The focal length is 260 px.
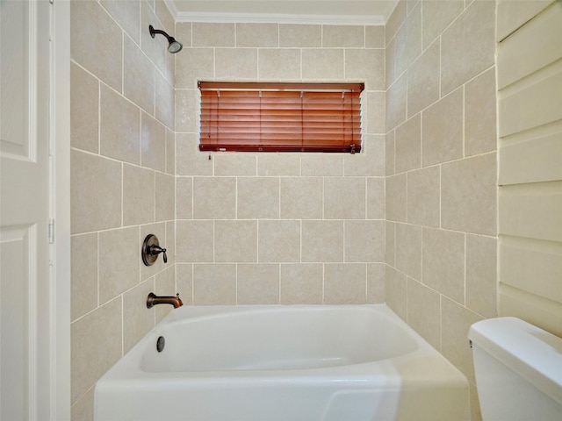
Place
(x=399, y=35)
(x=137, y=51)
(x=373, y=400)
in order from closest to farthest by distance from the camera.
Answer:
(x=373, y=400) → (x=137, y=51) → (x=399, y=35)

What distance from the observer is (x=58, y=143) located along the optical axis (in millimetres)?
775

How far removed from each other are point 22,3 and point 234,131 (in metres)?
1.08

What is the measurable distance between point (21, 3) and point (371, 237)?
177 centimetres

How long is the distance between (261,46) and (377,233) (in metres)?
1.41

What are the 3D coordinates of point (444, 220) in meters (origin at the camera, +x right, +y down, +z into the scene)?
(0.68, 0.04, 1.09)

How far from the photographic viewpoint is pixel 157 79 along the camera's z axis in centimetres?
142

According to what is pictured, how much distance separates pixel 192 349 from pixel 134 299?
51cm

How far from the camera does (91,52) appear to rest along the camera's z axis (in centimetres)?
91

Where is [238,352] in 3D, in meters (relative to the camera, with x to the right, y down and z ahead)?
(-0.26, 0.85, 1.58)

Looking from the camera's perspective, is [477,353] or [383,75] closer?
[477,353]

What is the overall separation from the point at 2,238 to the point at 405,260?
5.18 feet

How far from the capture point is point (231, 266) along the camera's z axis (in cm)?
170

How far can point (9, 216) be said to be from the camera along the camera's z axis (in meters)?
0.64

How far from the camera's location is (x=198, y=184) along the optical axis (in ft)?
5.52

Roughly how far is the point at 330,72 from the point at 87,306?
175 centimetres

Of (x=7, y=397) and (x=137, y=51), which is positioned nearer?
(x=7, y=397)

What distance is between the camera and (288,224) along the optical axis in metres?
1.70

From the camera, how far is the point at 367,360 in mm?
1547

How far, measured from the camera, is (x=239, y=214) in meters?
1.69

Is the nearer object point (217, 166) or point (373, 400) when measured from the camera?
point (373, 400)

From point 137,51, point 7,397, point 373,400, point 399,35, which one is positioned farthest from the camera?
point 399,35

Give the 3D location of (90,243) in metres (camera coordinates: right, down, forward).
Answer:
(-0.66, 0.11, 0.91)
